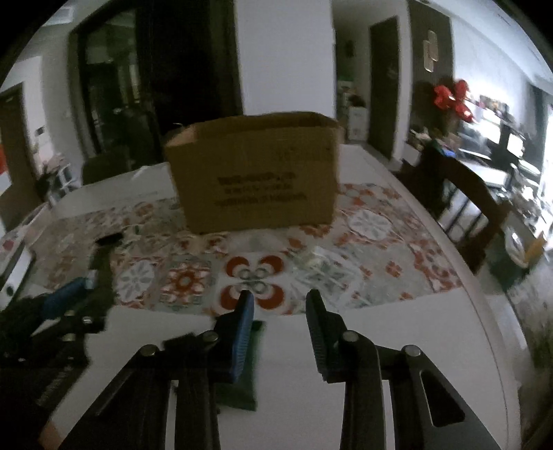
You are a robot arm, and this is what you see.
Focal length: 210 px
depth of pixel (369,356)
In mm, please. About 64 millimeters.
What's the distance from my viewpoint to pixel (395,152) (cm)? About 226.0 centimeters.
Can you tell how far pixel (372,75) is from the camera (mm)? About 2331 millimeters.
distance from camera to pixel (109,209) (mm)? About 444 millimeters.
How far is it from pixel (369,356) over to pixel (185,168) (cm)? About 27.4 centimeters.
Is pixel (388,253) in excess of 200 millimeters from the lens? Yep.
